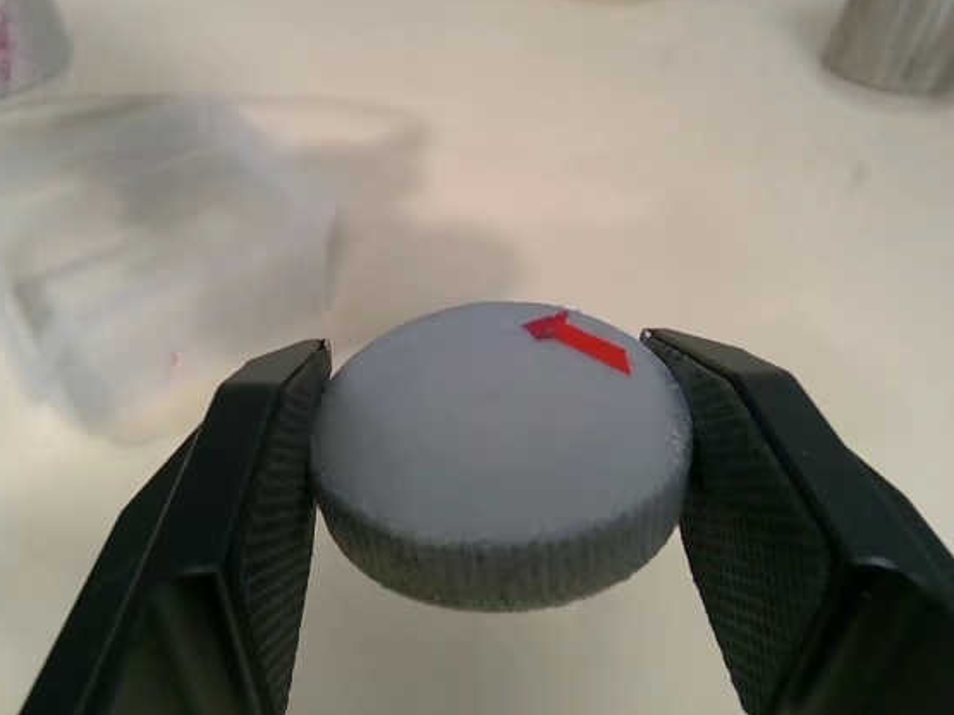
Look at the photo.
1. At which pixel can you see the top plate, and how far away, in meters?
I can't tell, because I don't see any top plate.
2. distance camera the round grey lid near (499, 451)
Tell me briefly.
0.078 meters from the camera.
